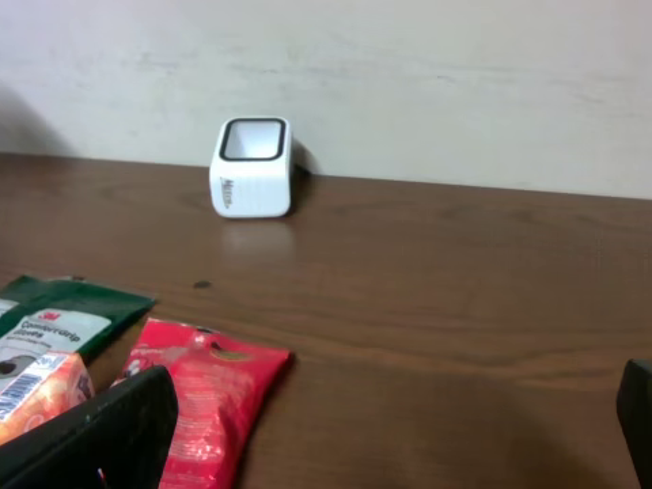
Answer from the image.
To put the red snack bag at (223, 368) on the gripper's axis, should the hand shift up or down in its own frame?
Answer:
down
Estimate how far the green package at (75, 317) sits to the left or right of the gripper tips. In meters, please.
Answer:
0.242 m left
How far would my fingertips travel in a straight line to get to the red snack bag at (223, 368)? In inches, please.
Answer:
8.3 in
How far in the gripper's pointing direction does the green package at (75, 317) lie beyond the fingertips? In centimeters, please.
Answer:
20.7 cm
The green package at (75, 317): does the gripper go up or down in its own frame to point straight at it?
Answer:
down
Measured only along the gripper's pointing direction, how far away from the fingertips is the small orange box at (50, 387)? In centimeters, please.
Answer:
11.0 cm
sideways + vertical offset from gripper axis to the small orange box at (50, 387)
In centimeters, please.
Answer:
18.5 cm left; 9.9 cm down
